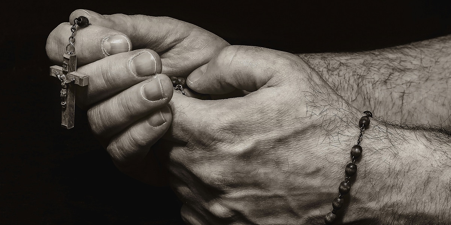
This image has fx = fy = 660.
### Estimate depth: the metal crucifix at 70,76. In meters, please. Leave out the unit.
0.235

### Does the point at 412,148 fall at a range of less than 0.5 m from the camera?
yes

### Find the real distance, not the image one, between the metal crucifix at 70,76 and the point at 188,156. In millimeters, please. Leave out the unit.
51

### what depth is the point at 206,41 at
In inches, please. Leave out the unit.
10.8

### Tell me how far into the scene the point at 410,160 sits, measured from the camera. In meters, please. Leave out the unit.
0.237

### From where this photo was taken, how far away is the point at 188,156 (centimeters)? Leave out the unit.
24.0

